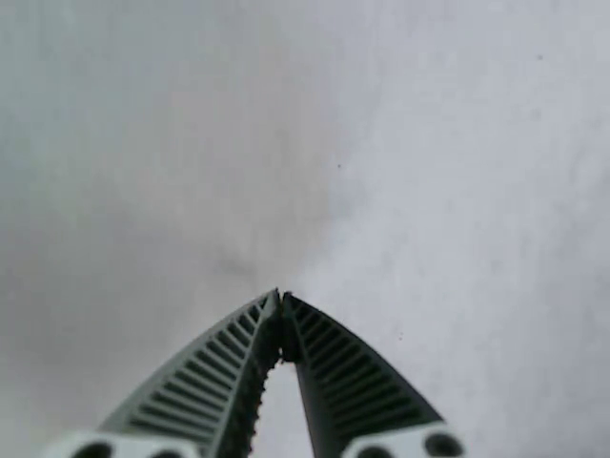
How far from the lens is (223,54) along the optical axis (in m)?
0.121

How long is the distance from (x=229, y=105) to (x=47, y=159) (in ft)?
0.179

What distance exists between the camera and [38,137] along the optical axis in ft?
0.404

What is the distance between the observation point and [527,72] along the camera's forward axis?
4.83 inches

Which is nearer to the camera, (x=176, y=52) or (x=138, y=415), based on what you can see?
(x=138, y=415)

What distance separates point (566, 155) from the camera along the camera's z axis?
0.127 meters

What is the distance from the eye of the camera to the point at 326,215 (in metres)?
0.128

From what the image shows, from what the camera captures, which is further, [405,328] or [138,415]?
[405,328]

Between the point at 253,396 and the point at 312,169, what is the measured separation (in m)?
0.064

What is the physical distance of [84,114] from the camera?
0.122m

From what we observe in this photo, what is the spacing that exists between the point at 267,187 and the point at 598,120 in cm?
9.8

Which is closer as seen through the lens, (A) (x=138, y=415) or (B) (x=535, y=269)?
(A) (x=138, y=415)

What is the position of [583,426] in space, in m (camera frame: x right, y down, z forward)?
(0.092, 0.065, 0.142)

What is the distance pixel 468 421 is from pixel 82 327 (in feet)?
0.413

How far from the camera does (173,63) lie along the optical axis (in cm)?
12.1

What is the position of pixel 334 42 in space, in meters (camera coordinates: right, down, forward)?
(0.008, -0.052, 0.121)

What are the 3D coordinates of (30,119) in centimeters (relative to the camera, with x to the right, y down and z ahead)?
(-7.8, -3.1, 12.2)

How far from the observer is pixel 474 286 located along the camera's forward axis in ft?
0.436

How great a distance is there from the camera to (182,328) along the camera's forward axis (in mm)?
133

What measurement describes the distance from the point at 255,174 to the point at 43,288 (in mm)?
73

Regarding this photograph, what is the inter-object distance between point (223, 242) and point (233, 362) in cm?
4.2
